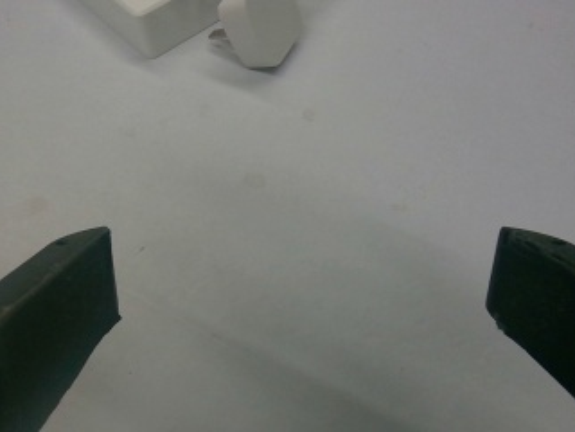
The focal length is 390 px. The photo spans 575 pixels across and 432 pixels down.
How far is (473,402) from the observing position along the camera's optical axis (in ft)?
0.415

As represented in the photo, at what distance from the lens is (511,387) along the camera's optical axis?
0.129m

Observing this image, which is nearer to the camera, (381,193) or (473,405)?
(473,405)

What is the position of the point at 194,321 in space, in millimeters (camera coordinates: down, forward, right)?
(36, 133, -32)

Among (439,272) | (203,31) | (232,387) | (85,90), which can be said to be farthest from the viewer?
(203,31)

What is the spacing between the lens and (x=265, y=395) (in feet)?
0.405

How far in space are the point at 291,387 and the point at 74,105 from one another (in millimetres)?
157

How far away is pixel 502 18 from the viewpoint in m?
0.221

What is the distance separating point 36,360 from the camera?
0.203 feet

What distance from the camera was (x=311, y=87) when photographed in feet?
0.620

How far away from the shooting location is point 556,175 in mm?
171

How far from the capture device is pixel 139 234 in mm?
147

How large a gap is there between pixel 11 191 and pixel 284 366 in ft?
0.427

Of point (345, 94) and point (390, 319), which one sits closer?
point (390, 319)

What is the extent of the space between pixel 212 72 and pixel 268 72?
2.8 cm

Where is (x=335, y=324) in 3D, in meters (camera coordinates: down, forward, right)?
(0.038, 0.136, 0.016)

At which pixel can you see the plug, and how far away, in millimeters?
[261, 29], 174 millimeters

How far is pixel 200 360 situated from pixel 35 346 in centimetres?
7.2
